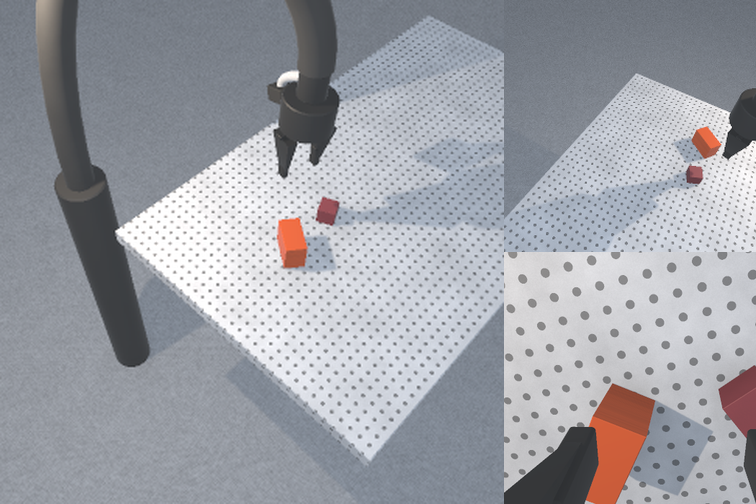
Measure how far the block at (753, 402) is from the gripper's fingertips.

Right now, the block at (753, 402) is 9.9 cm from the gripper tips.

